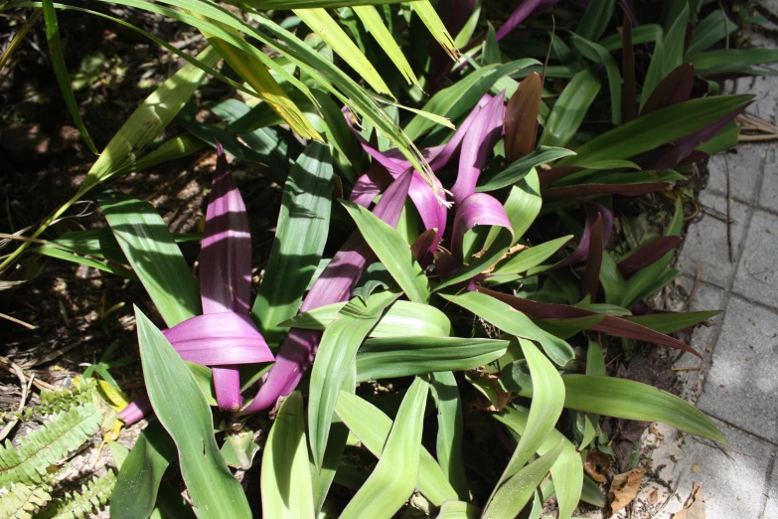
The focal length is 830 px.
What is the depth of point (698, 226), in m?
1.105
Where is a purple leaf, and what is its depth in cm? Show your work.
Pixel: (323, 295)
Endpoints: (255, 411), (408, 170)
Size in pixels = √((408 − 255)² + (411 − 170)²) = 285 px
Actual size ≈ 28.5 cm
Distance = focal length × actual size / size in pixels = 830 × 28.5 / 285 = 83.0 cm
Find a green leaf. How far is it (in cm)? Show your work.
Pixel: (189, 427)
Endpoints: (135, 307), (229, 516)
Size in pixels = √((229 − 135)² + (516 − 307)²) = 229 px
Actual size ≈ 19.9 cm
Distance = focal length × actual size / size in pixels = 830 × 19.9 / 229 = 72.1 cm
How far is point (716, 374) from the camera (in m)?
0.998
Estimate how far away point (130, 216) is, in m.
0.835
